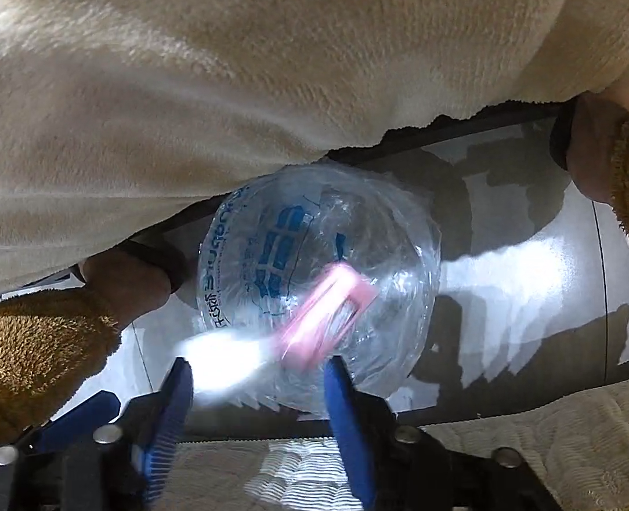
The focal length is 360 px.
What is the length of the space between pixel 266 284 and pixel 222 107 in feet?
1.372

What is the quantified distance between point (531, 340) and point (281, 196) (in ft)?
1.219

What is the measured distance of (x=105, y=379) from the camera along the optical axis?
2.126 ft

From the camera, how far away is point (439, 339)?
44.0cm

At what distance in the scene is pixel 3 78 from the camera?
0.039 meters

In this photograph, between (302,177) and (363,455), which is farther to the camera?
(302,177)

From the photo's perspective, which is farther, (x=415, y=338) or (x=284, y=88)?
(x=415, y=338)

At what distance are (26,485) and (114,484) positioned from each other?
0.076 ft

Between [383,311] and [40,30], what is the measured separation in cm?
43.7

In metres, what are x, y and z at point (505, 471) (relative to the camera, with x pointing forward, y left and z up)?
(0.066, -0.050, -0.050)

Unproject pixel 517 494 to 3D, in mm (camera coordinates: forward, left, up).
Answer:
(59, -50, -52)

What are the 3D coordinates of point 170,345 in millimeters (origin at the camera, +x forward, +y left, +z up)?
(584, 253, -160)

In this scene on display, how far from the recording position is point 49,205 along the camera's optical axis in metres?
0.102

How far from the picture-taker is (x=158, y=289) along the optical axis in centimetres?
48.7

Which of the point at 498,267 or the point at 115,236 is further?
the point at 498,267

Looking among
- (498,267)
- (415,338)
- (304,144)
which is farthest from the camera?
(498,267)

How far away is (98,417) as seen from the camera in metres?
0.164

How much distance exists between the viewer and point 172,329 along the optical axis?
0.578 metres

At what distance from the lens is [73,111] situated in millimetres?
57

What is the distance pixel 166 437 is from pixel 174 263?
504 millimetres

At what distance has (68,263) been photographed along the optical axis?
0.669ft

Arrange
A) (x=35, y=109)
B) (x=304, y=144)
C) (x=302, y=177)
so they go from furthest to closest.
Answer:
(x=302, y=177)
(x=304, y=144)
(x=35, y=109)
